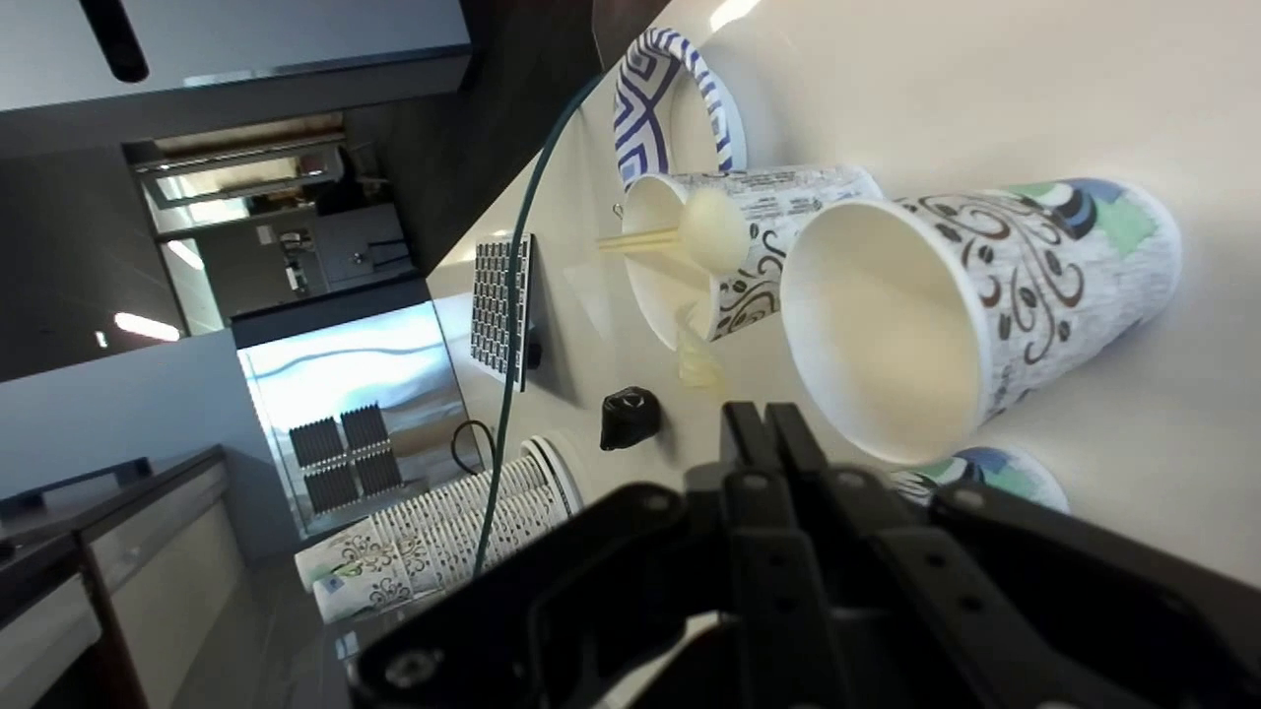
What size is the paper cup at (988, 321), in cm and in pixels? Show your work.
Physical size ≈ 13.0 cm
Edge pixels: (788, 341), (1164, 305)
Apparent size = √((1164 − 788)² + (341 − 305)²) = 378 px
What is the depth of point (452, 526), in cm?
107.2
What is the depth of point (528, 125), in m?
3.514
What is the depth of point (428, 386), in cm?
186.5
